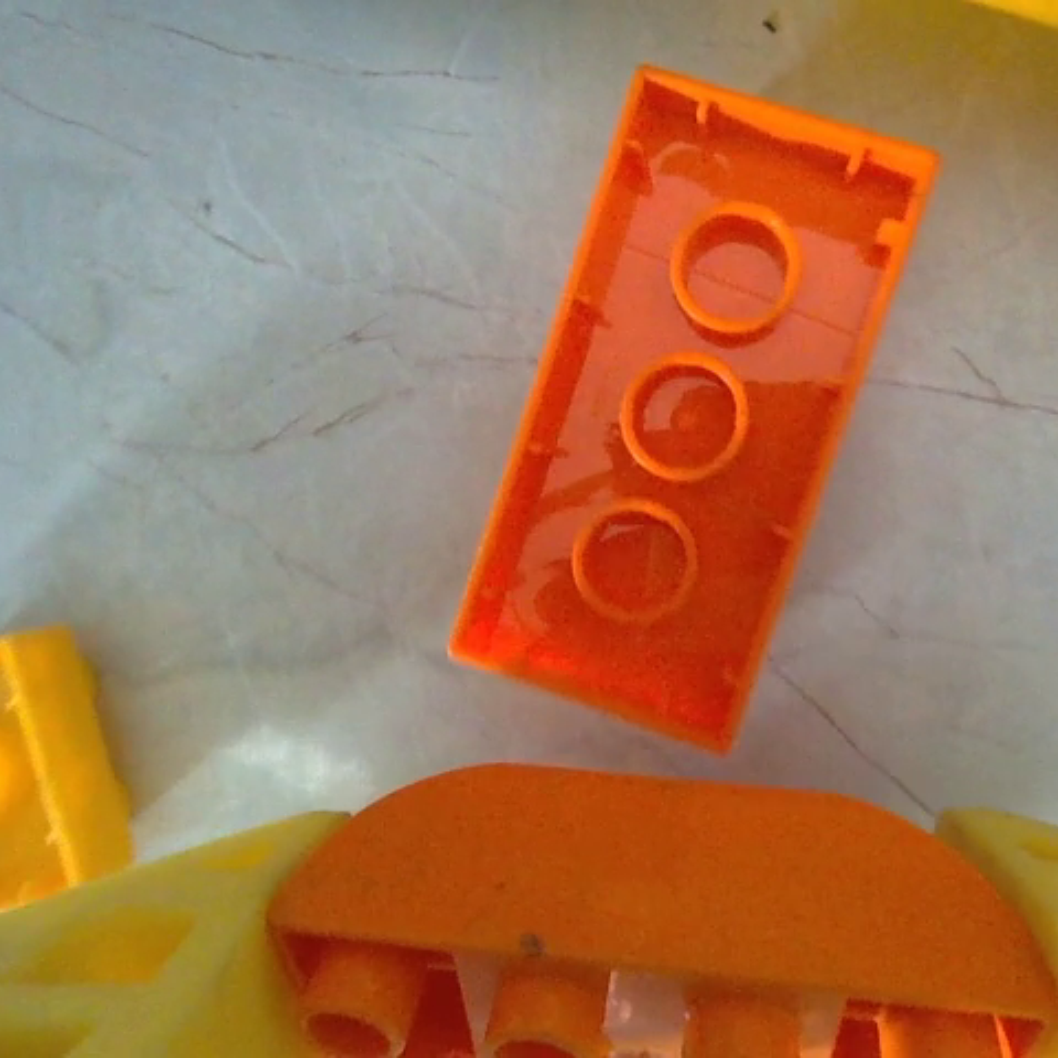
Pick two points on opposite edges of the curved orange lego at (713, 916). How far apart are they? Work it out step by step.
Actual size ~ 5.9 cm
Endpoints: (288, 880), (1034, 944)
Size in pixels = sqrt((1034 - 288)**2 + (944 - 880)**2) = 749 px
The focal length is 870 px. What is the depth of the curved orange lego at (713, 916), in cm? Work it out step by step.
Depth = focal length * actual size / size in pixels = 870 * 5.9 / 749 = 6.9 cm
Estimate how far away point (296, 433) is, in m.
0.107
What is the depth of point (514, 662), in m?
0.094
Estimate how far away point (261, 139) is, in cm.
10.5
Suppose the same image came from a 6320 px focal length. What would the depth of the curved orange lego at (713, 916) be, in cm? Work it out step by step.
Depth = focal length * actual size / size in pixels = 6320 * 5.9 / 749 = 49.8 cm
